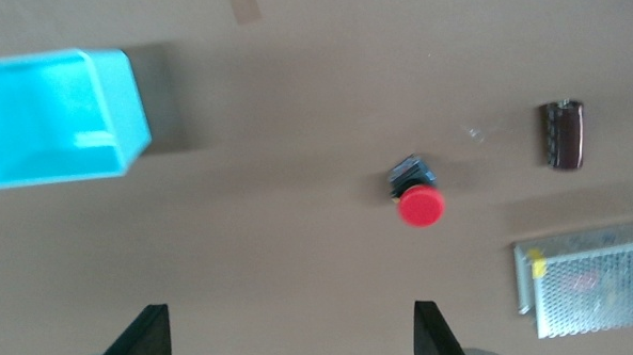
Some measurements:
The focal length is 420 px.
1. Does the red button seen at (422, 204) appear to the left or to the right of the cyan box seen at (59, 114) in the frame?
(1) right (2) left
1
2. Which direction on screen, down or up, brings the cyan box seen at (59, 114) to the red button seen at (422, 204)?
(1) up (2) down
2
